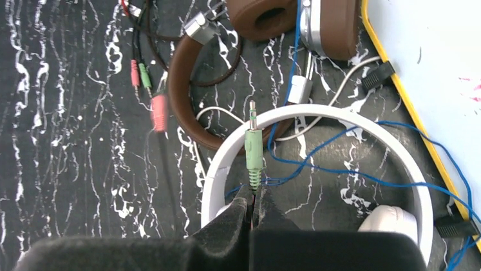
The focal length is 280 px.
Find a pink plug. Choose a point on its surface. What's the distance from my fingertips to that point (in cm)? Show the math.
Where the fingertips would meet: pixel (255, 190), depth ≈ 14.9 cm
Pink plug: pixel (158, 100), depth ≈ 34.9 cm
Ahead = object depth − fingertip depth = 34.9 − 14.9 = 20.0 cm
Right of the fingertips ≈ -13.2 cm
Down from the fingertips ≈ -8.9 cm
Distance = √(ahead² + right² + down²) = √(20.0² + (-13.2)² + (-8.9)²) = 25.6 cm
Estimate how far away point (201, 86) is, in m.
0.33
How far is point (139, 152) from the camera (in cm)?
35.7
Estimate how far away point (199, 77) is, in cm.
33.5
